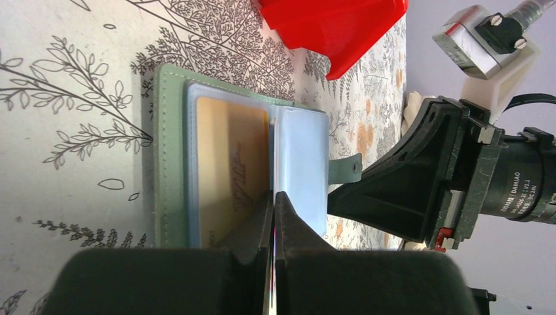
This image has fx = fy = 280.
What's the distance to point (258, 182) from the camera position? 159 millimeters or so.
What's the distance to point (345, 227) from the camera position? 304 millimeters or so.
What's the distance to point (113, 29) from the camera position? 96 millimeters or so.
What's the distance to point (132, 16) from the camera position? 101 millimeters or so.
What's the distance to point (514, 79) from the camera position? 166 millimeters or so.
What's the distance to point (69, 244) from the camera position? 86 millimeters or so.
